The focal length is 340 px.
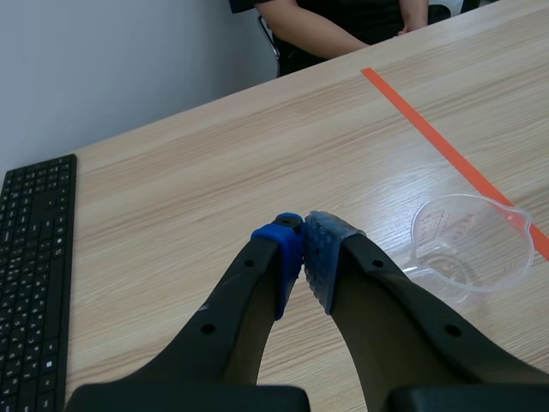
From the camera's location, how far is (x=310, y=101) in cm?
56.4

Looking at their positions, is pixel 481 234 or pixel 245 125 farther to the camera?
pixel 245 125

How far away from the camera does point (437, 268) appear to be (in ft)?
1.166

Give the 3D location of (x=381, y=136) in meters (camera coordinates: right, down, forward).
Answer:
(0.151, -0.110, 0.489)

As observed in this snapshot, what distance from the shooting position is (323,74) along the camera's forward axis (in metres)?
0.604

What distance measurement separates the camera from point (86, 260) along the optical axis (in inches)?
17.53

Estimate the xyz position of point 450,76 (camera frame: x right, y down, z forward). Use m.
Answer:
(0.283, -0.222, 0.546)

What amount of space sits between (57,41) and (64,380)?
0.582 meters

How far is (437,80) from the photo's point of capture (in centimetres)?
54.5

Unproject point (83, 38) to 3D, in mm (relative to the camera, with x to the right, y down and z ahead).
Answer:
(-377, -340, 650)

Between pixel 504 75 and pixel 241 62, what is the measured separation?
0.743 meters

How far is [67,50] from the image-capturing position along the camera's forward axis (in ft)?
2.054

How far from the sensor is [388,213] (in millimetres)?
412

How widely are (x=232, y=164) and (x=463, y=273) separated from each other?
334mm

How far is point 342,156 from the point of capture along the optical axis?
1.570 feet

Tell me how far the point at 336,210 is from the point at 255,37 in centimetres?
80.9

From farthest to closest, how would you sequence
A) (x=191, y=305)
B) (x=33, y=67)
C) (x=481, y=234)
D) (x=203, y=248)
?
(x=33, y=67), (x=203, y=248), (x=191, y=305), (x=481, y=234)

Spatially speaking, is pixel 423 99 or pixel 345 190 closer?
pixel 345 190

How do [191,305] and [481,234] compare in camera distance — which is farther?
[191,305]

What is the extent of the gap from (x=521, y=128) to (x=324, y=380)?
16.65 inches

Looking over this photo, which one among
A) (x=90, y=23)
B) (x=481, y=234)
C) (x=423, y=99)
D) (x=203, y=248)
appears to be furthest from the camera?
(x=90, y=23)

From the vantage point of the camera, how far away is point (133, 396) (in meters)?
0.035

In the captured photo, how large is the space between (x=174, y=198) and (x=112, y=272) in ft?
0.420
